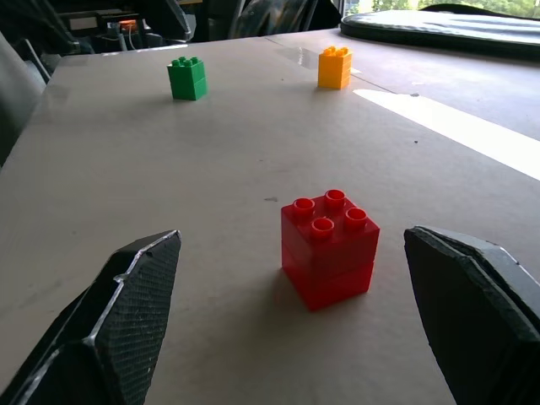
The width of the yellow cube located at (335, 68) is 0.038 m.
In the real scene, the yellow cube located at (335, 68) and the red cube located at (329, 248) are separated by 0.306 m, point to point.
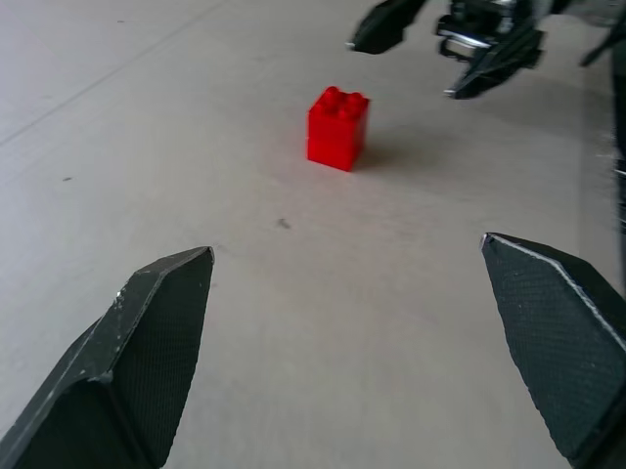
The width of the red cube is 0.039 m.
